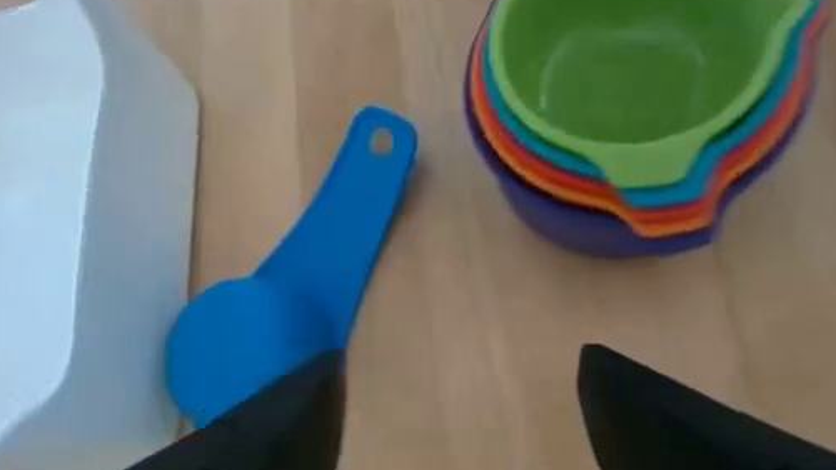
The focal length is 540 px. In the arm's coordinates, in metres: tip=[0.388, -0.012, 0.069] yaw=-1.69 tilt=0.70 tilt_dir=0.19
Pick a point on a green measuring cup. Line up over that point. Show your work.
Green measuring cup: pixel (636, 55)
Where the gripper would land: (511, 404)
Error right in the picture ≈ 0.044 m
Error up in the picture ≈ 0.092 m
Picture right, in the arm's axes = (cos(yaw), sin(yaw)) = (cos(-1.69), sin(-1.69)) = (-0.119, -0.993)
Picture up, in the arm's axes = (-sin(yaw), cos(yaw)) = (0.993, -0.119)
Move = error right × picture right + error up × picture up = 0.044 × (-0.119, -0.993) + 0.092 × (0.993, -0.119) = (0.086, -0.055) m
Target = tip + move = (0.388, -0.012) + (0.086, -0.055) = (0.474, -0.067) m
Length of the move = √(0.086² + (-0.055)²) = 0.102 m
Already lined up (within 0.02 m)? 0.102 ≥ 0.02, so no
